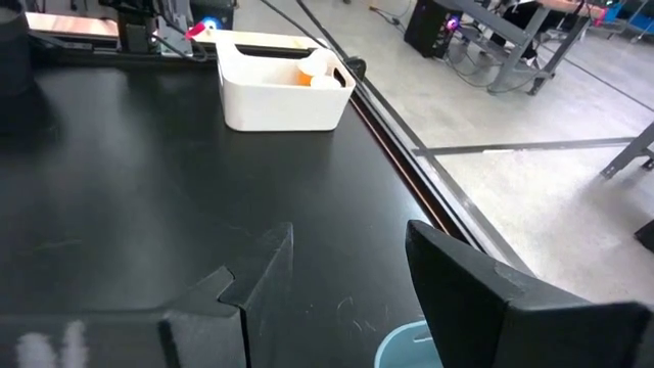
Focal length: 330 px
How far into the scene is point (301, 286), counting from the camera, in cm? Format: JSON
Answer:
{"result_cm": 33.0}
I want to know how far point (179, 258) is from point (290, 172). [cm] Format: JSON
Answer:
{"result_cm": 18.1}
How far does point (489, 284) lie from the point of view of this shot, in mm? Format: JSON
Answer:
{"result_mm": 65}
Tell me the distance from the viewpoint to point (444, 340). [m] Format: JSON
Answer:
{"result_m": 0.083}
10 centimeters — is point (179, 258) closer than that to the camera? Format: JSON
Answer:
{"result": false}
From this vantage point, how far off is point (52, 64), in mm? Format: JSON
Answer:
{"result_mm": 506}
